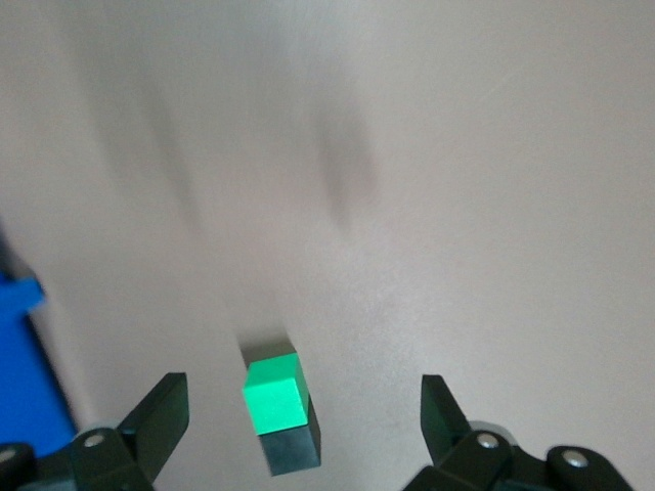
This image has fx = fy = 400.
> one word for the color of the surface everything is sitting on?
grey
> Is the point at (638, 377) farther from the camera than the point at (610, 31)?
yes
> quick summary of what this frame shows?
Two black gripper fingers point at a green block and a dark block on a plain light surface, with part of a blue object at the left edge.
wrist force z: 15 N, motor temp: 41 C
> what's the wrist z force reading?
15 N
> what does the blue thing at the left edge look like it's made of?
probably plastic
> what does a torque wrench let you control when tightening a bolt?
the torque applied
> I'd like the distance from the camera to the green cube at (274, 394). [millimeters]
237
